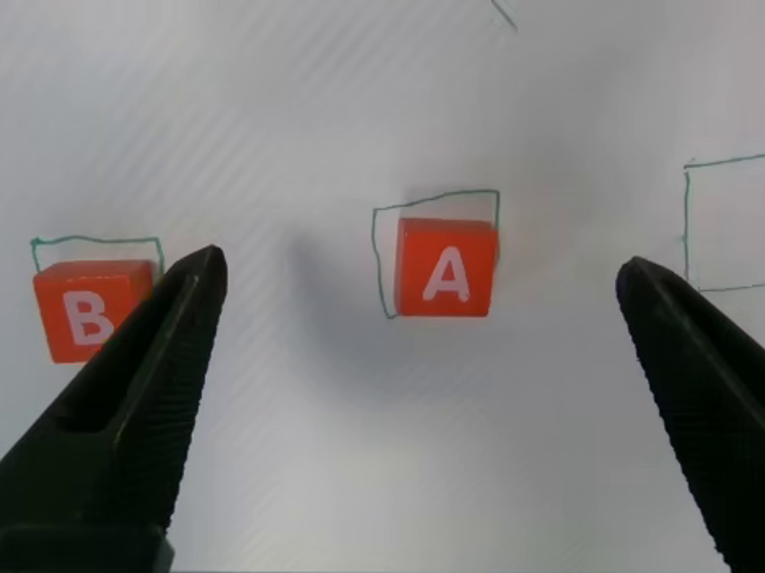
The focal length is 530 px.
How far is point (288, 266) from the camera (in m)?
0.18
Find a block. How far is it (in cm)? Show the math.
Location: (446, 246)
Edge pixels: (396, 266), (493, 269)
Size in pixels = √((493 − 396)² + (269 − 266)²) = 97 px
True size ≈ 3.1 cm
Distance = focal length × true size ÷ size in pixels = 530 × 3.1 ÷ 97 = 16.9 cm
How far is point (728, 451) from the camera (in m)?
0.08
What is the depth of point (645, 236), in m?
0.18
